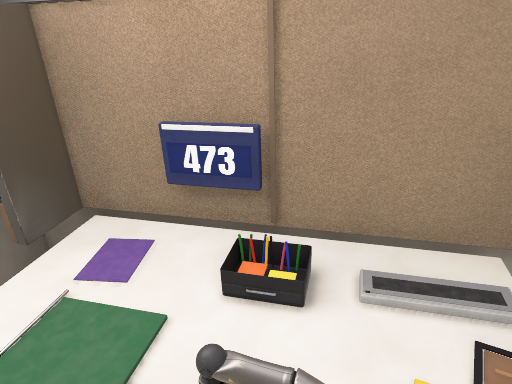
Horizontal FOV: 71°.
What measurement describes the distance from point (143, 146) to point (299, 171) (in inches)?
37.03

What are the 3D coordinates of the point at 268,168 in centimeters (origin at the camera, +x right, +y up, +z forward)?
(7.0, 13.1, 201.1)

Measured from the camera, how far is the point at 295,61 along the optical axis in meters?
1.736

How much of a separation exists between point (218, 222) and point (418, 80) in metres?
1.476

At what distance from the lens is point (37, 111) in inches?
81.27

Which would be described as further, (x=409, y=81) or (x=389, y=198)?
(x=389, y=198)

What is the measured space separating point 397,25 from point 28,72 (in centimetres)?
191.5

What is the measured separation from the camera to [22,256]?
2756 mm

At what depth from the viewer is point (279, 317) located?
145.3 centimetres

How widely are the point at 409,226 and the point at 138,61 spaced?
67.17 inches

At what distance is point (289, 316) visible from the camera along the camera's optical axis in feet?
4.776

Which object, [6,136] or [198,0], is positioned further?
[6,136]

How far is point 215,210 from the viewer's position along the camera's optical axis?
222.1 centimetres

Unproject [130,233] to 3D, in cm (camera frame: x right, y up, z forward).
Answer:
(-72.3, -23.9, 208.0)

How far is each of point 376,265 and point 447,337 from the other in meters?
0.459

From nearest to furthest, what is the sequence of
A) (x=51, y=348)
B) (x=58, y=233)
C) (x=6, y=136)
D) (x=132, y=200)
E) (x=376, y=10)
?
(x=51, y=348) < (x=376, y=10) < (x=6, y=136) < (x=132, y=200) < (x=58, y=233)

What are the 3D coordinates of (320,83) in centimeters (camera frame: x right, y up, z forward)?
(31.3, 52.6, 175.0)

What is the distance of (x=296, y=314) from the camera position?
57.64 inches

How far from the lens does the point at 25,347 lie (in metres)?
1.334

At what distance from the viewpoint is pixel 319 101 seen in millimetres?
1787

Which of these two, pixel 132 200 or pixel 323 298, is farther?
pixel 132 200

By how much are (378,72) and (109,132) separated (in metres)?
1.545

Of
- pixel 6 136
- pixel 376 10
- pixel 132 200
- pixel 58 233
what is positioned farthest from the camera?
pixel 58 233
